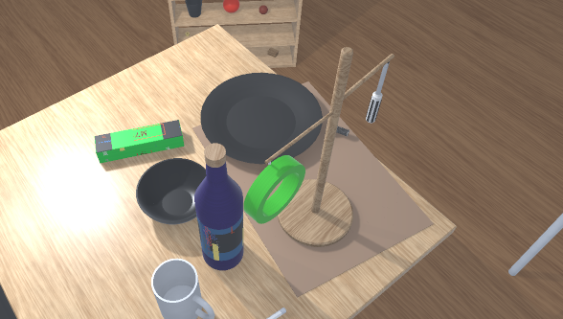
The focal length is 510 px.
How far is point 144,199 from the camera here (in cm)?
95.4

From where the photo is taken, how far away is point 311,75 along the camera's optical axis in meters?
2.555

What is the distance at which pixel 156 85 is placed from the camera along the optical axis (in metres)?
1.176

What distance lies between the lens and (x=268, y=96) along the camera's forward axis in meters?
1.165

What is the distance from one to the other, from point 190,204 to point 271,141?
228mm

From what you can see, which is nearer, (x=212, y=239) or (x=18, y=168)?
(x=212, y=239)

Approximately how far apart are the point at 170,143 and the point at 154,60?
0.941 feet

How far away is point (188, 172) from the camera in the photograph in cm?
100.2

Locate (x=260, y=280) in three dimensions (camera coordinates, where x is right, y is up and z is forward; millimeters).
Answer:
(-37, -214, 904)

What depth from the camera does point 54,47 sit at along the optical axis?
2.592m

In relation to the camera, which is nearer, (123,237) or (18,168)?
(123,237)

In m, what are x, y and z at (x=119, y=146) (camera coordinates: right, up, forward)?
(-0.334, 0.027, 1.017)

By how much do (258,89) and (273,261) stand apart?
0.425 metres

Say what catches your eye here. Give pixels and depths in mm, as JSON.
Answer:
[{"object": "screwdriver", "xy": [376, 98], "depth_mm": 863}, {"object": "bottle", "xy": [219, 213], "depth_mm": 756}, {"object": "box", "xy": [139, 141], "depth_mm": 1027}]

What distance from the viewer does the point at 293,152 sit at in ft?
3.447

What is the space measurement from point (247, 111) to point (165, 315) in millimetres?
491

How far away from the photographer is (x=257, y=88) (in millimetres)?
1171
